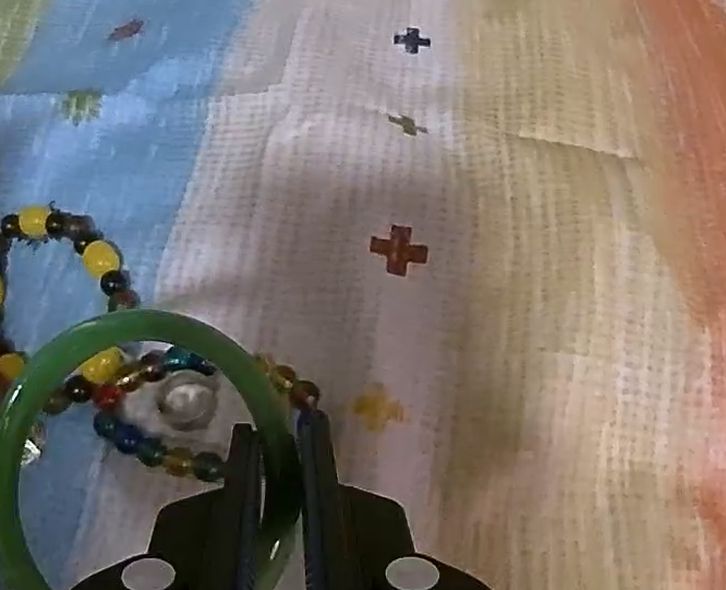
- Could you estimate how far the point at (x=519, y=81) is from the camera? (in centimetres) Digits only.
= 27.3
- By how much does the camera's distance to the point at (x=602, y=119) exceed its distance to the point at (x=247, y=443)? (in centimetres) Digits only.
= 15.0
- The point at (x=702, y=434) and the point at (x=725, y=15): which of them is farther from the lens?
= point at (x=725, y=15)
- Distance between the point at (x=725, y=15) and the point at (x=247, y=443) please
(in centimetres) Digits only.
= 34.9
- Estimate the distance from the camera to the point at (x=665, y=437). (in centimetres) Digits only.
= 20.3
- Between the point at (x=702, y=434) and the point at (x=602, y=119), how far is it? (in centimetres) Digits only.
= 13.5
